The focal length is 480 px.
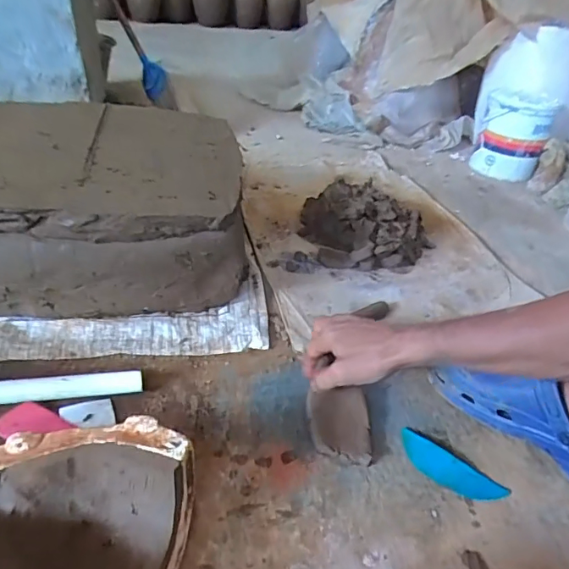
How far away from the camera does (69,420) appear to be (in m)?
0.524

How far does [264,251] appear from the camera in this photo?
843 mm

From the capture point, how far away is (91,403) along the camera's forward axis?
1.764ft

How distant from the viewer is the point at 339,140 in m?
1.353

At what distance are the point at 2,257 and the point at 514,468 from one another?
0.637m

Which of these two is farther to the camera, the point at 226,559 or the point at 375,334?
the point at 375,334

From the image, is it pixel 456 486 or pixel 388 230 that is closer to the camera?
pixel 456 486

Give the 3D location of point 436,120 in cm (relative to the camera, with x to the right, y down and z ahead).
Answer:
(42.5, -45.8, 133.8)

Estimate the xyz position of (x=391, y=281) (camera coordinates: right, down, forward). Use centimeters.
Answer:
(17.5, -0.5, 78.1)

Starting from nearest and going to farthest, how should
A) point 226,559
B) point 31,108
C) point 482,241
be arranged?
1. point 226,559
2. point 31,108
3. point 482,241

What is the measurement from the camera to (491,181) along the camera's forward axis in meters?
1.167

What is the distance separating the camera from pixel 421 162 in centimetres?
125.0

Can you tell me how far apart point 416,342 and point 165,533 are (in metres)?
0.284

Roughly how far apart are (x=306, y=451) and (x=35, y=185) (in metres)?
0.446

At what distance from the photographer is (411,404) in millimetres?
588

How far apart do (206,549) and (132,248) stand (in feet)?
1.125

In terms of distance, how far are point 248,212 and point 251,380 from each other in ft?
1.395

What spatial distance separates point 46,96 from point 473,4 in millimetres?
1302

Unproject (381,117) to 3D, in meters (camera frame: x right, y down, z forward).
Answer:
(0.269, -0.465, 1.331)

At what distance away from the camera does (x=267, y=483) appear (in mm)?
488

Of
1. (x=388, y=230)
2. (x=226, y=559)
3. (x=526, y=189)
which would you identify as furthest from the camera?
(x=526, y=189)

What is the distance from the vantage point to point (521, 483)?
51.6 centimetres

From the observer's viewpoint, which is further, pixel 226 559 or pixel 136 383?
pixel 136 383
